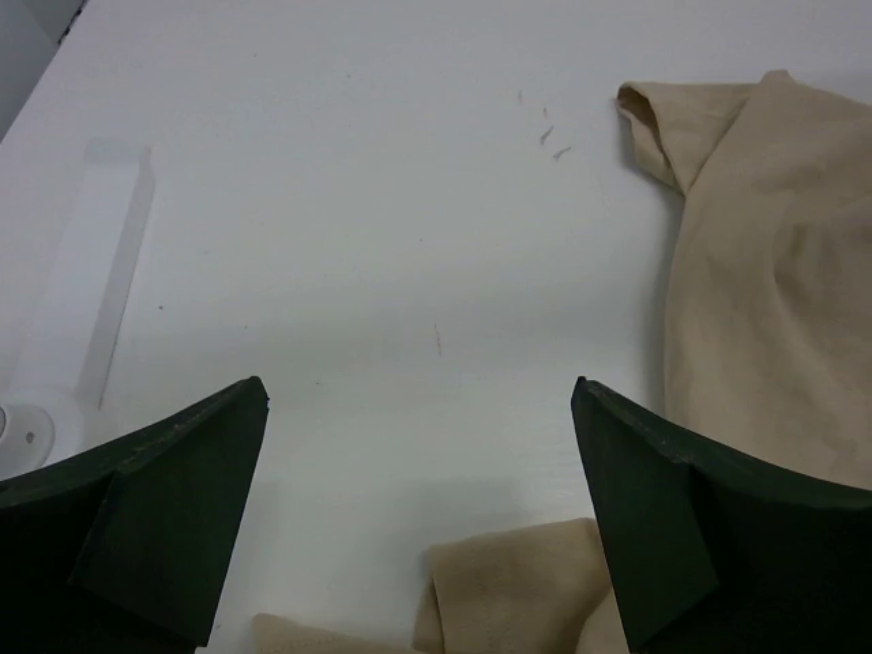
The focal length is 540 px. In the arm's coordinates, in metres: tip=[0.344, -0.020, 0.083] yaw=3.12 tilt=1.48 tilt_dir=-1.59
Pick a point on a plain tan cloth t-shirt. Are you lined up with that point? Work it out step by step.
Plain tan cloth t-shirt: at (767, 344)
Going straight down, the gripper lands at: (434, 483)
Offset right in the picture ~ 0.140 m
Offset up in the picture ~ 0.049 m
Picture right, in the arm's axes = (cos(yaw), sin(yaw)) = (cos(3.12), sin(3.12)) = (-1.000, 0.022)
Picture up, in the arm's axes = (-sin(yaw), cos(yaw)) = (-0.022, -1.000)
Move = offset right * picture right + offset up * picture up = 0.140 * (-1.000, 0.022) + 0.049 * (-0.022, -1.000) = (-0.141, -0.046) m
Target = tip + move = (0.344, -0.020) + (-0.141, -0.046) = (0.203, -0.066) m
Length of the move = sqrt((-0.141)**2 + (-0.046)**2) = 0.148 m
Lined up (within 0.02 m)? 0.148 >= 0.02, so no
